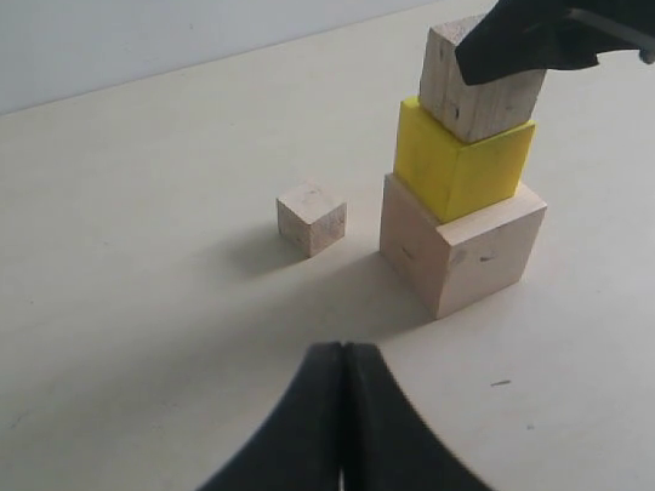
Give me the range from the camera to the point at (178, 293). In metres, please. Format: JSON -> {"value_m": 0.451}
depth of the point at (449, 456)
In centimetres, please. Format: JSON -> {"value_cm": 7.9}
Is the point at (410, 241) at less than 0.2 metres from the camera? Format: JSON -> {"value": false}
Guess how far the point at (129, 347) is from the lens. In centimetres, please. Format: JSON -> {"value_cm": 42.0}
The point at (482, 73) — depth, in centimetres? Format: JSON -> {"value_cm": 30.2}
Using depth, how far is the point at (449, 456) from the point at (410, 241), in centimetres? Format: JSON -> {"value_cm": 34.6}
